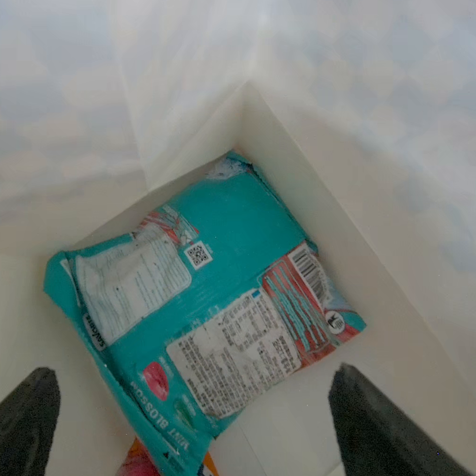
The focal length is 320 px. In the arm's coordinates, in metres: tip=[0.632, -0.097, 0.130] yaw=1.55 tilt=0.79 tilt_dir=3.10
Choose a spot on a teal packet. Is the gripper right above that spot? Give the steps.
Teal packet: pixel (202, 304)
Spot straight below the gripper: (190, 351)
Gap right in the picture ≈ 0.007 m
Gap up in the picture ≈ 0.026 m
Picture right, in the arm's axes = (cos(yaw), sin(yaw)) = (cos(1.55), sin(1.55)) = (0.021, 1.000)
Picture up, in the arm's axes = (-sin(yaw), cos(yaw)) = (-1.000, 0.021)
Move = gap right × picture right + gap up × picture up = 0.007 × (0.021, 1.000) + 0.026 × (-1.000, 0.021) = (-0.026, 0.008) m
Target = tip + move = (0.632, -0.097) + (-0.026, 0.008) = (0.606, -0.089) m
Distance to move = √((-0.026)² + 0.008²) = 0.027 m
Lined up (within 0.02 m)? 0.027 ≥ 0.02, so no
